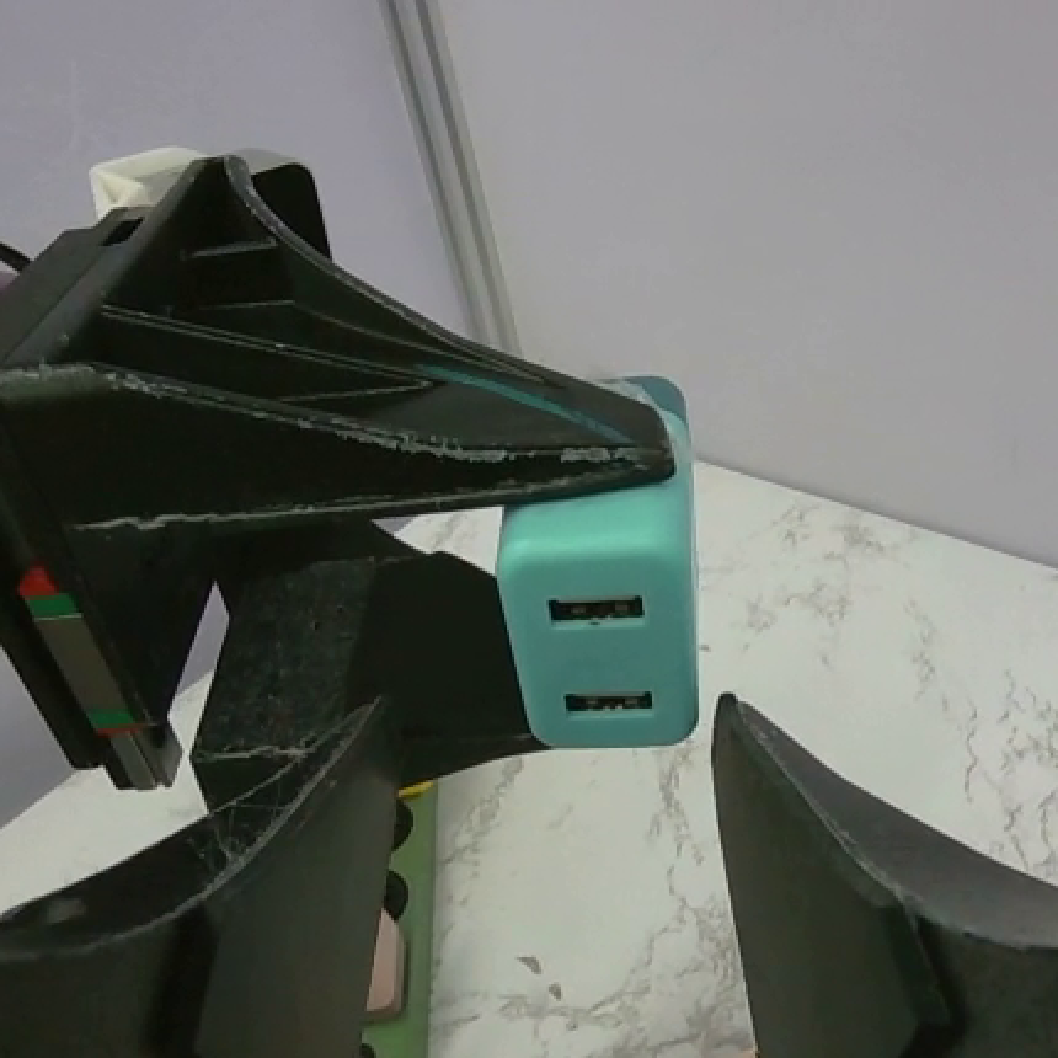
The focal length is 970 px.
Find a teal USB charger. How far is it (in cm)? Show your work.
Position in the image: (596, 572)
Edges: (497, 565), (694, 561)
Span in pixels = sqrt((694 - 497)^2 + (565 - 561)^2) = 197 px
Real span ≈ 2.5 cm
Distance = focal length * real span / span in pixels = 970 * 2.5 / 197 = 12.3 cm
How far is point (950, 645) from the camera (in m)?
0.574
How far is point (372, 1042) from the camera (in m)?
0.424
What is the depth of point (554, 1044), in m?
0.438
